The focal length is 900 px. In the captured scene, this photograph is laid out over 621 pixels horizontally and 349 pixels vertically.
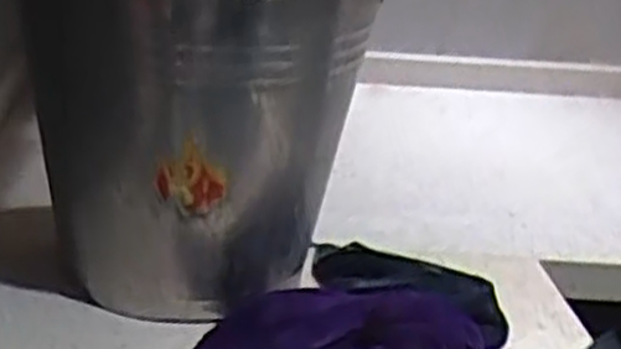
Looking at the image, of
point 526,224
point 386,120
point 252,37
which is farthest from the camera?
point 386,120

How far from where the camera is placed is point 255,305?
67.9cm

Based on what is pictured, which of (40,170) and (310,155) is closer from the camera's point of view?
(310,155)

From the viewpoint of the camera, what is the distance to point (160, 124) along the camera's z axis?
64.9 cm

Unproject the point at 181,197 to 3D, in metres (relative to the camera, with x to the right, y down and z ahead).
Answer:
(-0.095, 0.017, 0.655)

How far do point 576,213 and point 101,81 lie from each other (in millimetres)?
570

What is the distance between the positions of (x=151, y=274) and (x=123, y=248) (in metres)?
0.030

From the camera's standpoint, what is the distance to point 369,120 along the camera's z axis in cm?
122.4

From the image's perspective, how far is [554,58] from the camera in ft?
4.605

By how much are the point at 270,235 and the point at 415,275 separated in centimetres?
13.5

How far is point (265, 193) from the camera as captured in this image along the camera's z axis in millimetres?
681

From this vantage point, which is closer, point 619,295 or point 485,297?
point 485,297

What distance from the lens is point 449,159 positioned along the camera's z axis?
115.9 cm

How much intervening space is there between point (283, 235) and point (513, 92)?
0.776 m

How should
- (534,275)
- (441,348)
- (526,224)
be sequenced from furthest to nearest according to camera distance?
(526,224) → (534,275) → (441,348)

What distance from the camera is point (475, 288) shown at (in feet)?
2.424

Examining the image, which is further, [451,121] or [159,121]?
[451,121]

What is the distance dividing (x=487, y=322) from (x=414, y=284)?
0.063 meters

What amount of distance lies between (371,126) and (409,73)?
7.14 inches

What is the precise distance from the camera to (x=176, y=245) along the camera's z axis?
662 millimetres

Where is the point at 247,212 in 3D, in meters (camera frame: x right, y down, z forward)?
(-0.048, 0.028, 0.674)

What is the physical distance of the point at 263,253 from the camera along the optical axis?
2.262 ft

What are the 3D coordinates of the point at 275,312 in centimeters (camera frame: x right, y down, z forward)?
(-2.6, 10.3, 67.2)
